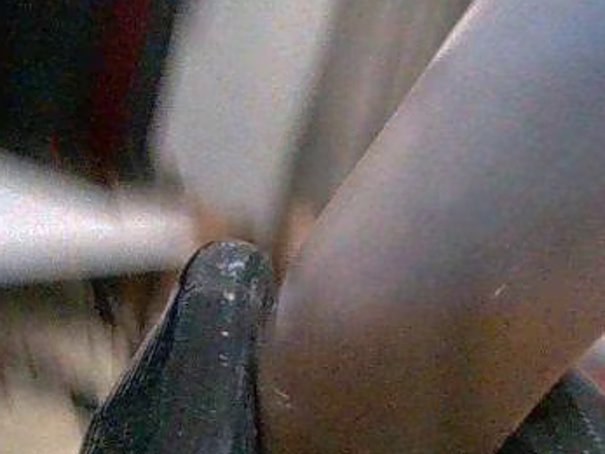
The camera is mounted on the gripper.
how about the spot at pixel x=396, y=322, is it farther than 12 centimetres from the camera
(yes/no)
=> No.
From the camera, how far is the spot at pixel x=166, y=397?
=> About 5.8 centimetres.
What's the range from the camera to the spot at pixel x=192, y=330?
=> About 6.4 centimetres.
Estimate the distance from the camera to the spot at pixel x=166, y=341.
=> About 6.4 centimetres.
